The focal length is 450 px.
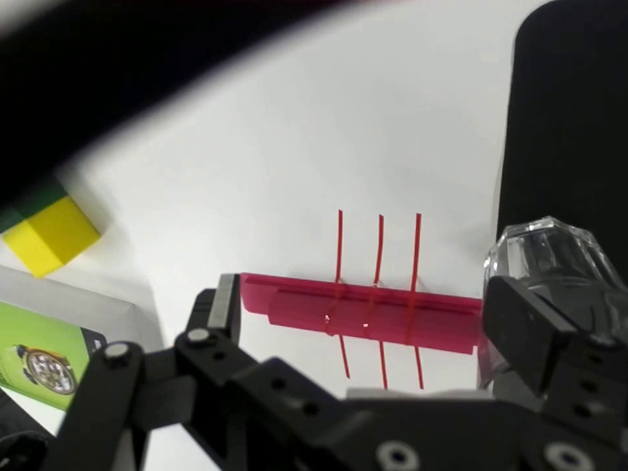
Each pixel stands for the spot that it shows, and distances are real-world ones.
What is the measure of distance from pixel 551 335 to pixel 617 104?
0.172 metres

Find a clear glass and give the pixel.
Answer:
(548,252)

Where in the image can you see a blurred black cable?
(57, 112)

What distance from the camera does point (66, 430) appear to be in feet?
0.260

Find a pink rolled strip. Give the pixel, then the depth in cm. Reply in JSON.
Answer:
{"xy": [371, 314], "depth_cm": 33.4}

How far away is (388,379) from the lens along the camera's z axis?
0.391 meters

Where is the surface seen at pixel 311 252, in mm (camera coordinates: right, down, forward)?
(-3, 13, 343)

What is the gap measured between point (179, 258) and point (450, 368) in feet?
0.795

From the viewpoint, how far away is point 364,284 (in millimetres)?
344

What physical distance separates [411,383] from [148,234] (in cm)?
26.0

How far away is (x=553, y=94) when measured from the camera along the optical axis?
0.804ft

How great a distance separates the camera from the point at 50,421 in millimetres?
656

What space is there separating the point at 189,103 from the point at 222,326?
23.0 centimetres

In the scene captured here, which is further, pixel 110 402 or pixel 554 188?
pixel 554 188

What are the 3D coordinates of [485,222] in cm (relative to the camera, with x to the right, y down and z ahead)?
(10.6, -0.8, 29.2)

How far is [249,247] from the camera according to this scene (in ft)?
1.178

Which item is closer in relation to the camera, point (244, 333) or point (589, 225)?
point (589, 225)

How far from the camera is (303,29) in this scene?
0.262 meters

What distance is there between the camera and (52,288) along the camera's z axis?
45.4 cm

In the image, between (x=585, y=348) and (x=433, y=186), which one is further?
(x=433, y=186)
